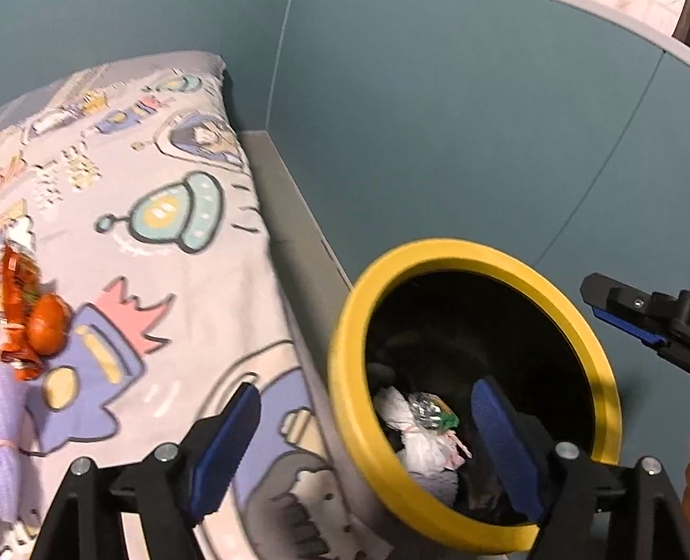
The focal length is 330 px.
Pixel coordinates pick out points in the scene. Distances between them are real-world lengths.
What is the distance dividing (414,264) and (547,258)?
0.255 metres

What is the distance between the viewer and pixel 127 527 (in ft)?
0.452

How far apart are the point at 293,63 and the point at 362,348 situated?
1.345 m

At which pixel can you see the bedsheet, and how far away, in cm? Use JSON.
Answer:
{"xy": [180, 268], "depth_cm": 29.8}

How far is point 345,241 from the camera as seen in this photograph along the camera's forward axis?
0.968 metres

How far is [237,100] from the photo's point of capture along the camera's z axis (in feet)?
4.557

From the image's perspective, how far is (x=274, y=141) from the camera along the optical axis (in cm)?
148.5

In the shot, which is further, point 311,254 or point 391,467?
point 311,254

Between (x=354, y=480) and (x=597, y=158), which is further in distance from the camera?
(x=597, y=158)

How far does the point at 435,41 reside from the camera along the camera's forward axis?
0.485 m

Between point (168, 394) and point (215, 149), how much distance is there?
16.21 inches

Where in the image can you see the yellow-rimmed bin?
(472,391)

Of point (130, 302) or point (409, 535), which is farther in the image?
point (130, 302)

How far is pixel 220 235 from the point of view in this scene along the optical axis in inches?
13.47

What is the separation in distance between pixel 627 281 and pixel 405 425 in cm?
34.3

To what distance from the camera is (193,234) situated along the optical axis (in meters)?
0.332

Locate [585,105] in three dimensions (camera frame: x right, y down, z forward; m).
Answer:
(0.296, -0.229, 0.287)

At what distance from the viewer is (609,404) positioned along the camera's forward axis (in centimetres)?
21.3

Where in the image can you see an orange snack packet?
[24,314]

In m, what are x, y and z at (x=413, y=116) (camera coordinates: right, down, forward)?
(0.132, -0.334, 0.595)
